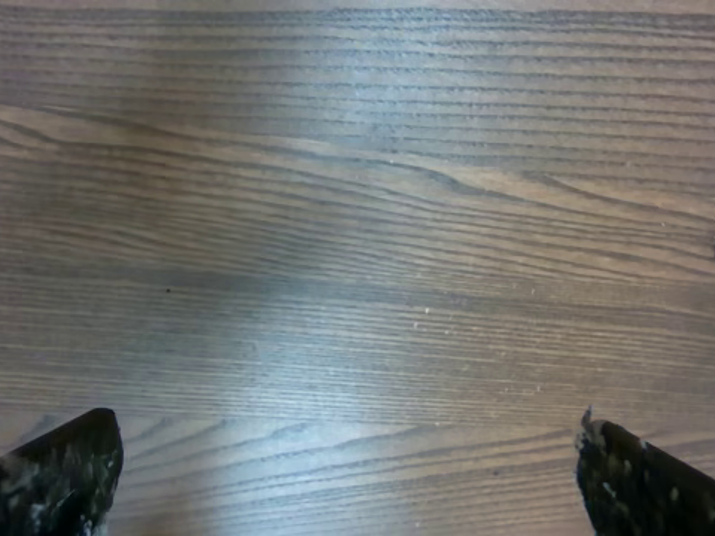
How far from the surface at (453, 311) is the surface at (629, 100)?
0.15m.
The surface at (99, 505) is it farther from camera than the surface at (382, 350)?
No.
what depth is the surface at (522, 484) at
0.34m.
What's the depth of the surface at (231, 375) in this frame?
0.27m.
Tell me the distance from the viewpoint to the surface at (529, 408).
0.32m.
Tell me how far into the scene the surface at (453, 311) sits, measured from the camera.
0.28m.
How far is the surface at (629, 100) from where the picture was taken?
0.26m.
